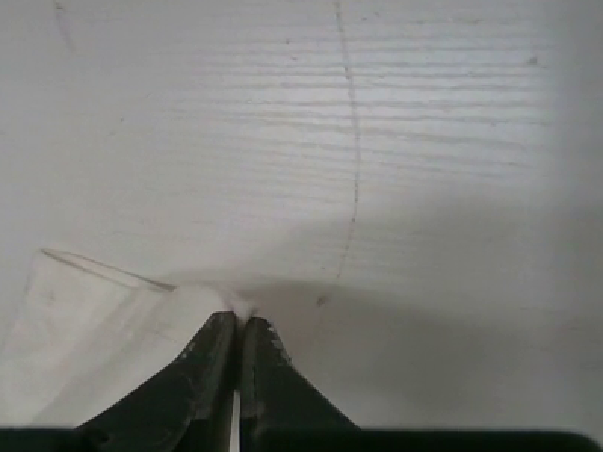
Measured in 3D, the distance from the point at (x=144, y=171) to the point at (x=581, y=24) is seven inches.
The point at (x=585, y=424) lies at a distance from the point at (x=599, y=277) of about two inches.
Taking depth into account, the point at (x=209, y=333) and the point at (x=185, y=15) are six inches apart.
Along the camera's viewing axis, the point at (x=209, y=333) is five inches out.
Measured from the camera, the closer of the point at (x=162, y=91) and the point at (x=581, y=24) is the point at (x=581, y=24).
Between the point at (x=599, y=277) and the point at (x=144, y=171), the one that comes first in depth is the point at (x=599, y=277).
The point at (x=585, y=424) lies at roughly eight inches from the camera.
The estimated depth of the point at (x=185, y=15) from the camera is nine inches.
